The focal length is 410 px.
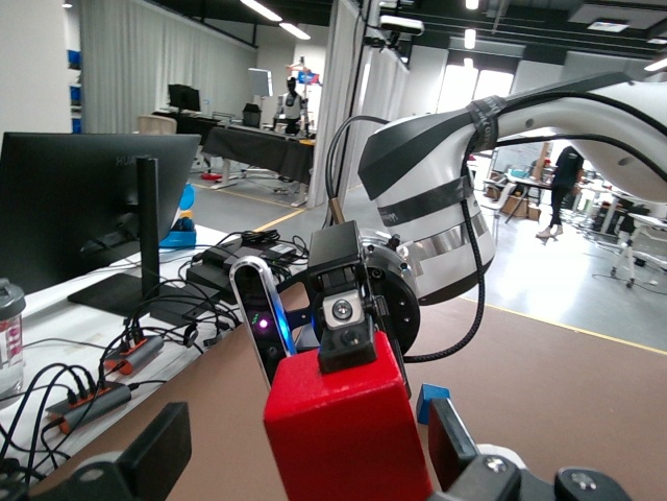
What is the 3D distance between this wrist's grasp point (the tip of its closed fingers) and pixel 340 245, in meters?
0.089

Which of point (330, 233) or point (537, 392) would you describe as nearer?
point (330, 233)

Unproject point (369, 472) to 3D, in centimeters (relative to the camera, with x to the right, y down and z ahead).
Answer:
(1.1, 7.6, 14.1)

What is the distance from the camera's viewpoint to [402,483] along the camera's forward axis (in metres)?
0.142

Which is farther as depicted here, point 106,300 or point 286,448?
point 106,300

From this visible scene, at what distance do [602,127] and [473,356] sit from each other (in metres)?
0.726

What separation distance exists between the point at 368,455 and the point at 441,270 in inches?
11.21

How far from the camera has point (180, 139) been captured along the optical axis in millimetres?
1042

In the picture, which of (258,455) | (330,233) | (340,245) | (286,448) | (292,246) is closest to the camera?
(286,448)

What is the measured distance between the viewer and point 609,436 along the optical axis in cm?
77.6

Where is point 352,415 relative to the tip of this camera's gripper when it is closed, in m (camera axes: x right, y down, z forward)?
(0.016, -0.007, -0.026)

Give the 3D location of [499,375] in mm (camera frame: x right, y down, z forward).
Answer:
(376, 277, 929)

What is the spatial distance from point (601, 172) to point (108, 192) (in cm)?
88.4

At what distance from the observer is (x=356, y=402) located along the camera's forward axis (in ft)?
0.451

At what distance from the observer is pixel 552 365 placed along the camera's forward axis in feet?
3.304

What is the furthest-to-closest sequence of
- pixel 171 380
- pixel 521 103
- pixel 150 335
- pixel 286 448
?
pixel 150 335, pixel 171 380, pixel 521 103, pixel 286 448

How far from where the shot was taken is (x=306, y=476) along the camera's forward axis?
14.1cm

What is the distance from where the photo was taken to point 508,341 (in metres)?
1.100

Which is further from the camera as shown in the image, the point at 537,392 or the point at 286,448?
the point at 537,392

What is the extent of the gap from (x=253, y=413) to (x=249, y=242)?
28.08 inches

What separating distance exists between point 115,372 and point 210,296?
314mm

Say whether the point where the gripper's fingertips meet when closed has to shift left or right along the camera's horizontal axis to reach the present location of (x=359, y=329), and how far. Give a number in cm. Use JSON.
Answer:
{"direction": "right", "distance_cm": 1.9}

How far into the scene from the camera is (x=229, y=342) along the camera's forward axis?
2.860 ft

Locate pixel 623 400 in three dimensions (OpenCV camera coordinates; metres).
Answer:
(0.655, 0.331, 0.913)

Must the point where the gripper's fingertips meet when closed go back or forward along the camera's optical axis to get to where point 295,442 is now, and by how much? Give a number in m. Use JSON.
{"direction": "back", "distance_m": 0.026}

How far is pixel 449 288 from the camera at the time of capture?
0.408 m
